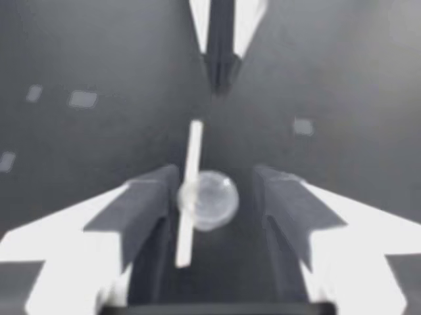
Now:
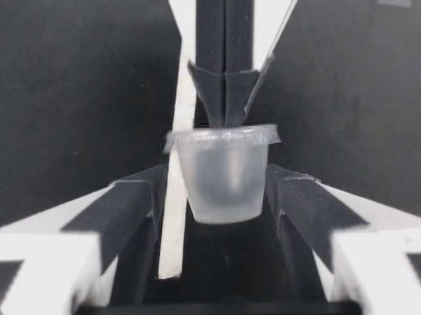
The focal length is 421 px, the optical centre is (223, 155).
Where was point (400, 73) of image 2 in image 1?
[305, 167]
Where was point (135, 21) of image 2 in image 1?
[165, 139]
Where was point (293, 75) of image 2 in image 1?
[248, 167]
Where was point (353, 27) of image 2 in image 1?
[280, 144]
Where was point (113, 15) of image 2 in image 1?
[154, 136]
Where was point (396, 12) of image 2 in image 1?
[303, 137]
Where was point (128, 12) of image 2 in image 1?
[162, 135]
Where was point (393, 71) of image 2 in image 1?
[302, 166]
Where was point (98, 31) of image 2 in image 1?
[146, 144]
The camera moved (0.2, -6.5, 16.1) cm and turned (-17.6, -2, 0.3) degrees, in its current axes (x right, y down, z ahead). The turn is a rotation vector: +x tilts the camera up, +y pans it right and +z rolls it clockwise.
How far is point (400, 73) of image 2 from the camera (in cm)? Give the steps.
In image 1: (305, 167)
Lens distortion: small
With the camera's turn undone = (305, 167) rotated by (17.6, 2, -0.3) degrees = (324, 34)
Parallax in x = 324 - 400 = -76 px
Pixels from centre = 324 - 223 = 101 px
Depth = (focal length * move right - pixels from centre * move ahead) / parallax = (421 * 0.2 - 101 * 16.1) / (-76) = (84.2 - 1626.1) / (-76) = -1541.9 / (-76) = 20.3 cm
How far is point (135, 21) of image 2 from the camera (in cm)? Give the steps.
In image 1: (165, 139)
Lens distortion: small
With the camera's turn undone = (165, 139) rotated by (17.6, 2, -0.3) degrees = (176, 4)
Parallax in x = 176 - 135 = 41 px
Pixels from centre = 176 - 223 = -47 px
Depth = (focal length * move right - pixels from centre * move ahead) / parallax = (421 * 0.2 - (-47) * 16.1) / 41 = (84.2 - (-756.7)) / 41 = 840.9 / 41 = 20.5 cm
